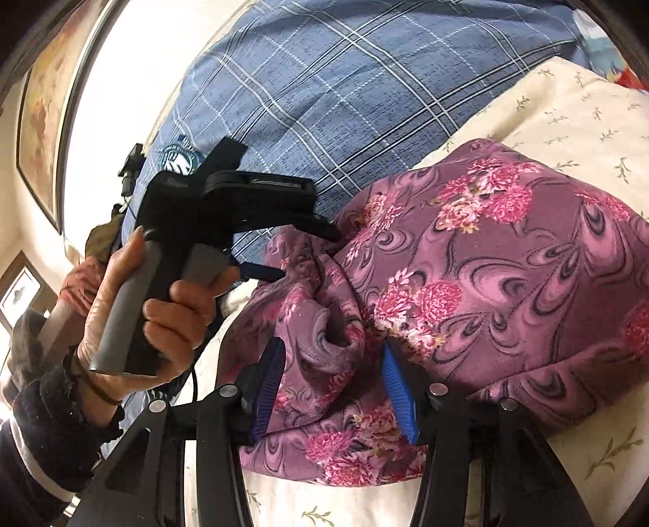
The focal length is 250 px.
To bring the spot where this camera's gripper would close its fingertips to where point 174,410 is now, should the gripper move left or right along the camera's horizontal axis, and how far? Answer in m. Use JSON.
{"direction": "left", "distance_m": 0.056}

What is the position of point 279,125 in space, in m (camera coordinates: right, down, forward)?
(-0.070, -0.215, 0.305)

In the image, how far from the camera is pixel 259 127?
1.031 ft

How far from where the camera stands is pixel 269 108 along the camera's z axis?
295mm

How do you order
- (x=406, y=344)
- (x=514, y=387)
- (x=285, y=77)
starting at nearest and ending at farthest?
(x=514, y=387) < (x=406, y=344) < (x=285, y=77)

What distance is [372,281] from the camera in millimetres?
158

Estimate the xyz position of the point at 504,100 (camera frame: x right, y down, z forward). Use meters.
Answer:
(0.202, -0.202, 0.178)

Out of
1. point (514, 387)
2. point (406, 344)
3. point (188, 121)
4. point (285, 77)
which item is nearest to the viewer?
point (514, 387)

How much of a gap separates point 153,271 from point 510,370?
0.624ft

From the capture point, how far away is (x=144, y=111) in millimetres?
519

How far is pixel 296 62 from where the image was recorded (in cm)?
25.1

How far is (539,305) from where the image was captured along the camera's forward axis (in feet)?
0.251

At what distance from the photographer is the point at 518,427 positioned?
0.050 metres

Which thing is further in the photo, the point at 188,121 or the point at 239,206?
the point at 188,121

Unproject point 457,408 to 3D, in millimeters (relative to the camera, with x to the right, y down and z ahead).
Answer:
(42, 43, 65)

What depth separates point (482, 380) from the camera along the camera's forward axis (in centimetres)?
8.2

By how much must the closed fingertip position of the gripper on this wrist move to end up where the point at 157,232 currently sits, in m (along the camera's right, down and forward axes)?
(-0.110, -0.064, 0.002)

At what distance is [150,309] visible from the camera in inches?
4.52

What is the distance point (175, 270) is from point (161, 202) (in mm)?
43

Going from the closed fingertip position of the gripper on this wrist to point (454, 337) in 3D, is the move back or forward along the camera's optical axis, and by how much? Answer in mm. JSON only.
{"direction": "back", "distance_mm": 28}

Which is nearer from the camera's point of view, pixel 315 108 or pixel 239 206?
pixel 239 206

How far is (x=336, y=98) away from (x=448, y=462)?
1.155 ft

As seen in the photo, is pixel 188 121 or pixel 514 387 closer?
pixel 514 387

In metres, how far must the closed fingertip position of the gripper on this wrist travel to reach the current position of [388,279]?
0.053

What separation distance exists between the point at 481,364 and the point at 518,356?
0.055 ft

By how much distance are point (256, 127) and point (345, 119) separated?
0.138 m

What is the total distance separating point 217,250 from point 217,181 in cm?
4.5
